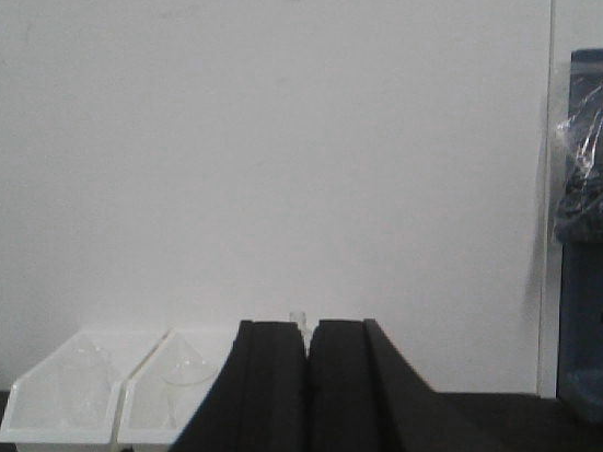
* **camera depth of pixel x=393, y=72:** 80 centimeters.
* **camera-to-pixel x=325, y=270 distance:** 87 centimeters.
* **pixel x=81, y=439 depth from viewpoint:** 71 centimeters.
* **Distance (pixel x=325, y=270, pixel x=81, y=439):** 41 centimeters.
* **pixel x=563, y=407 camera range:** 83 centimeters.
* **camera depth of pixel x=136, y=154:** 86 centimeters.
